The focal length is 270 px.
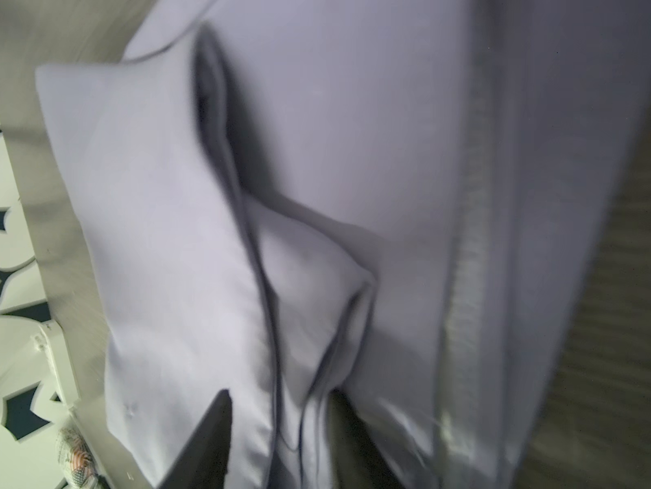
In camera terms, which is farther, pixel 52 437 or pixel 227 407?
pixel 52 437

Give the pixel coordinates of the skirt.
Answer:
(332, 127)

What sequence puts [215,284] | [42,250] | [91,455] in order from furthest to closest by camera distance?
[91,455] → [42,250] → [215,284]

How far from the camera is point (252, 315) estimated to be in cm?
9.6

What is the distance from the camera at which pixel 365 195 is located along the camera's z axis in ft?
0.24

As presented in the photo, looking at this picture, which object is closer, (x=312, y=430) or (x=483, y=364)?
(x=483, y=364)

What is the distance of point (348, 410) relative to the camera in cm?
8.2

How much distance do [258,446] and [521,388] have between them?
0.09 metres

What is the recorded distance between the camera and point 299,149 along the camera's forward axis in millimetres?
74

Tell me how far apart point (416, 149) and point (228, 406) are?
8.5 centimetres

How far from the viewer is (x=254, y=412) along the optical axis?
10.8 centimetres

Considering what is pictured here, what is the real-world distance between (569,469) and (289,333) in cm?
7.5

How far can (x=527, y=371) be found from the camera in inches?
2.87

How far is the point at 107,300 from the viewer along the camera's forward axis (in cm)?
14.8

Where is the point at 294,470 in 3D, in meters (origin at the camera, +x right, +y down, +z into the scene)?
(-0.013, 0.084, 0.107)

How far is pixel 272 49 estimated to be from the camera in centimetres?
6.8

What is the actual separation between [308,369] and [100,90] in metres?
0.12

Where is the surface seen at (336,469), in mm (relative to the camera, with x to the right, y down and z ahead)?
(3, 61, 80)
